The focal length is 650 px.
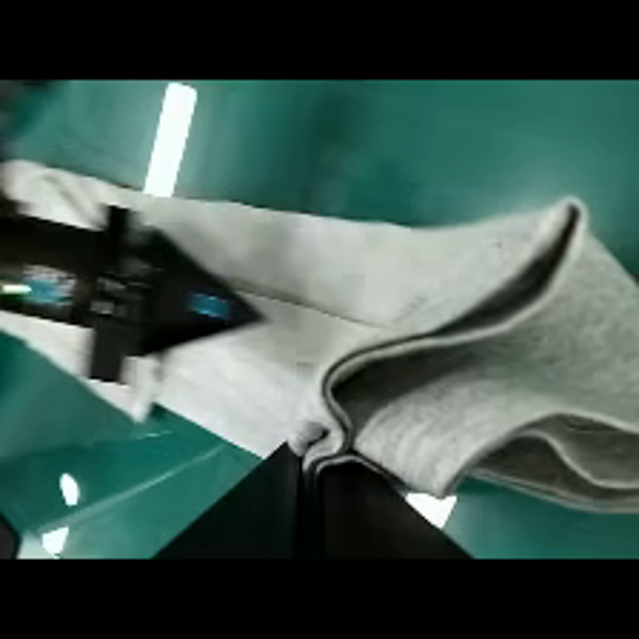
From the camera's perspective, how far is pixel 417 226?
352 millimetres

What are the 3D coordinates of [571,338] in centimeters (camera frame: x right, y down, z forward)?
(13.3, -0.8, 29.6)

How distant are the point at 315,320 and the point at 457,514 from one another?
0.13 m

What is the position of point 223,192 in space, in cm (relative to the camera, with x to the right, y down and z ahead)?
(-3.6, -10.9, 43.9)

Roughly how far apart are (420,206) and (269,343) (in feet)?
0.38

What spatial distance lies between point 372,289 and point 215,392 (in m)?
0.12

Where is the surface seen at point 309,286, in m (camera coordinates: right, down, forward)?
(0.018, -0.040, 0.379)

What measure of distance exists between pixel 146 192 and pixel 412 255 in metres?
0.23

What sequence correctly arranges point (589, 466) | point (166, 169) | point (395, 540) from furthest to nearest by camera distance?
point (166, 169)
point (589, 466)
point (395, 540)

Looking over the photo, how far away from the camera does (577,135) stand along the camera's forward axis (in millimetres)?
302

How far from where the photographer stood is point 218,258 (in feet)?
1.37

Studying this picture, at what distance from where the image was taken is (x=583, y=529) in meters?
0.31

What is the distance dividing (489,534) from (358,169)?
0.21m

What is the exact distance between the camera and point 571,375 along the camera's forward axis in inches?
11.68

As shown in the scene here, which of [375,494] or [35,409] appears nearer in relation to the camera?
[375,494]

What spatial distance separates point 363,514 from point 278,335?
0.874 ft

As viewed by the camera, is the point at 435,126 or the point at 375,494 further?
the point at 435,126

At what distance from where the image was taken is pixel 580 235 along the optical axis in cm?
29.6

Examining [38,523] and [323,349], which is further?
[38,523]

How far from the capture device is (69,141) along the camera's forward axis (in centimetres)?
54.5

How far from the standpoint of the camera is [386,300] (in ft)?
1.15

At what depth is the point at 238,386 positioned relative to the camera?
0.40 meters

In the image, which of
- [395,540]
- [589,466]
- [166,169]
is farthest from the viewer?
[166,169]
